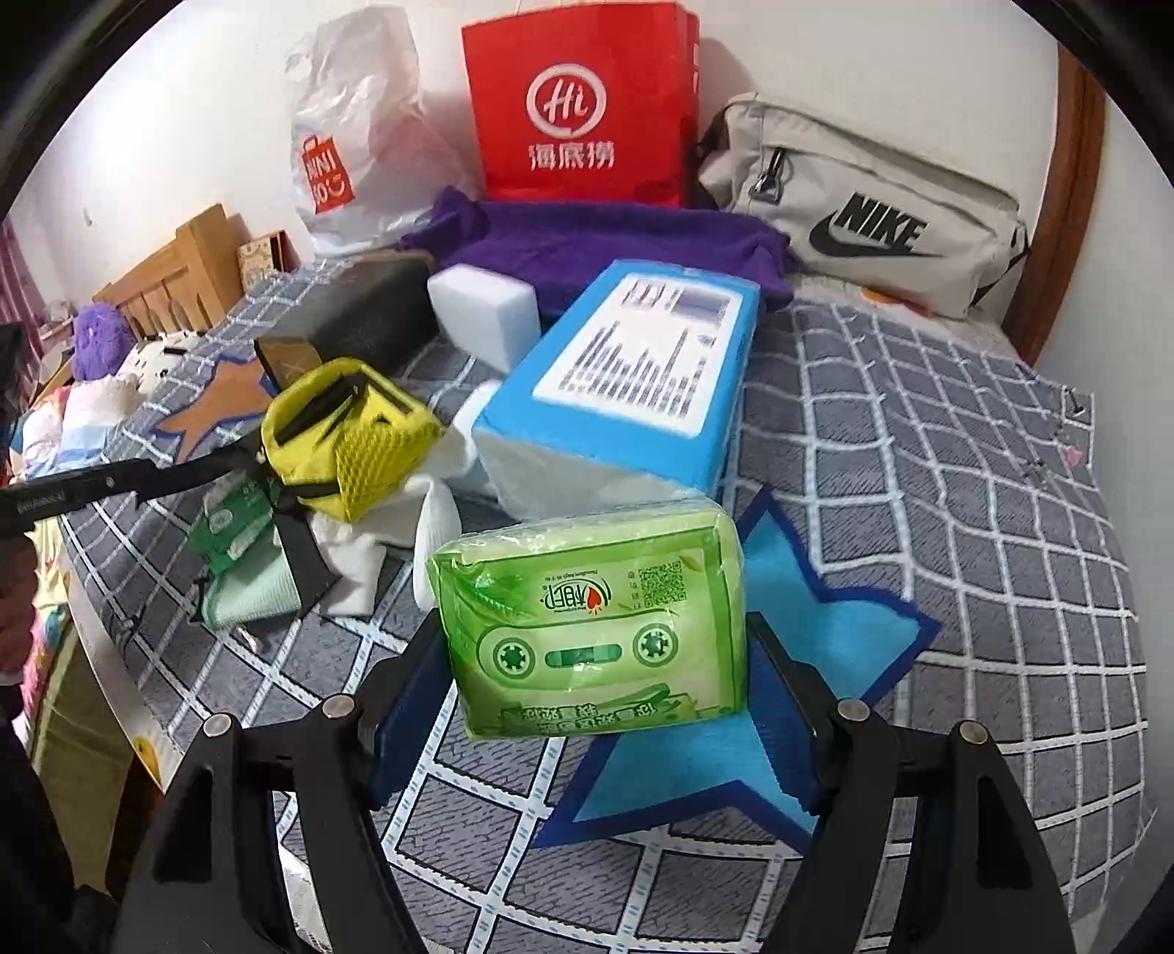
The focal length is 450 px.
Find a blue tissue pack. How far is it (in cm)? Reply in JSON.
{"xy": [621, 409], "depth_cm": 15.8}
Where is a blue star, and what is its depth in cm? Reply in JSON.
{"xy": [862, 637], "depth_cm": 14.6}
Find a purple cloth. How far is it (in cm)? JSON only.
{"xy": [556, 246], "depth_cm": 39.3}
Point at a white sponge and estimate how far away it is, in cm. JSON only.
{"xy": [486, 312], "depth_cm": 23.4}
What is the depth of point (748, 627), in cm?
10.0
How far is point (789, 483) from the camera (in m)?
0.206
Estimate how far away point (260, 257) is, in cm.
63.7
